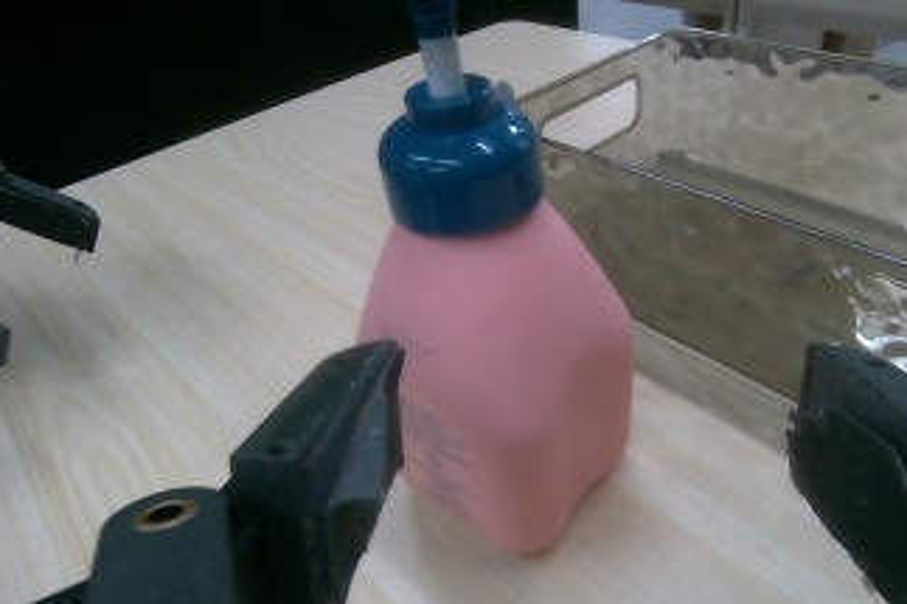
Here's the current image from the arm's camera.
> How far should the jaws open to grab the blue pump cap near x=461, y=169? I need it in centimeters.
It measures about 3.4 cm.
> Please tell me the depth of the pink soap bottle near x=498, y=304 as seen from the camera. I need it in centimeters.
The depth is 14.5 cm.
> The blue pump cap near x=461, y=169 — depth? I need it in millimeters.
It's 131 mm away.
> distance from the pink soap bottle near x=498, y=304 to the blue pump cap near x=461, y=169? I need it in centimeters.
About 3.2 cm apart.
